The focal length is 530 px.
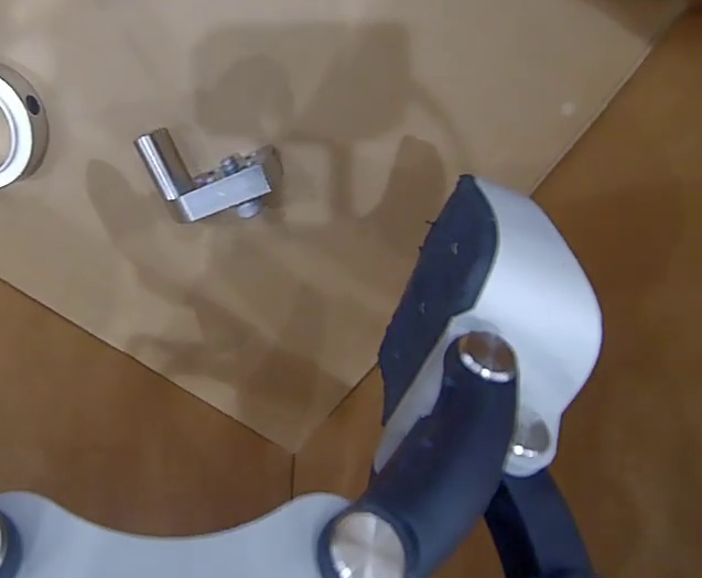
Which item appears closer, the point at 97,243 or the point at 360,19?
the point at 360,19

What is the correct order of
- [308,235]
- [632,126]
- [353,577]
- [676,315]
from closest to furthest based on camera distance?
[353,577] < [676,315] < [632,126] < [308,235]

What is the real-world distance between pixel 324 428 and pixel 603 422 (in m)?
0.134

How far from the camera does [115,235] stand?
19.6 centimetres

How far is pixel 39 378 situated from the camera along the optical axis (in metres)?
0.191

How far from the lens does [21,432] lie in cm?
17.2

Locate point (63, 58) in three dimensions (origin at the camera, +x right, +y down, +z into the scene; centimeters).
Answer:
(-10.1, -8.1, 16.1)

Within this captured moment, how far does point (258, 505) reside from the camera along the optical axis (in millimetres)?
222

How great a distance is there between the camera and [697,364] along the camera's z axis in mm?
105

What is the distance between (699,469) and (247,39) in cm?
15.2

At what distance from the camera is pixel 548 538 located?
0.091m

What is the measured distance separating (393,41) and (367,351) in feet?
0.385

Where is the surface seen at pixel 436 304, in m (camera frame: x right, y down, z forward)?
(0.014, 0.002, 0.102)

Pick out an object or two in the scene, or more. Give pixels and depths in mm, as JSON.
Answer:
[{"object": "small L-shaped metal bracket", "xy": [224, 193], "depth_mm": 166}]

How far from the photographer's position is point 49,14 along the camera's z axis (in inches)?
6.02

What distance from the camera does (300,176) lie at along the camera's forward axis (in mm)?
187

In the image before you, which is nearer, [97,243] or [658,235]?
[658,235]

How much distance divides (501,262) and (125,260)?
15.8 centimetres
